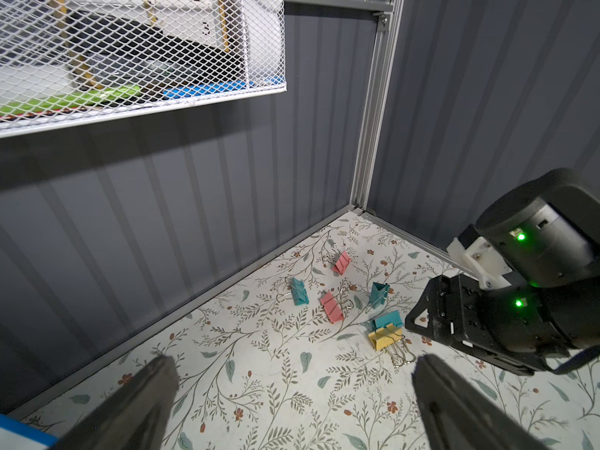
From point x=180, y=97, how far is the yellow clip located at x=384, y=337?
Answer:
41.6 cm.
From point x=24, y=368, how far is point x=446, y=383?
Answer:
52.9 cm.
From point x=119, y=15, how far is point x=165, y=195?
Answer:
21.9 cm.
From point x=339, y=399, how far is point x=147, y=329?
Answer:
35.0 cm.
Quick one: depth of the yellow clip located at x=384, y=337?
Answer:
41.2 cm.
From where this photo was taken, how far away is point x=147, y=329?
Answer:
45.2 cm.
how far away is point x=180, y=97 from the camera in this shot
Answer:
23.1 cm.
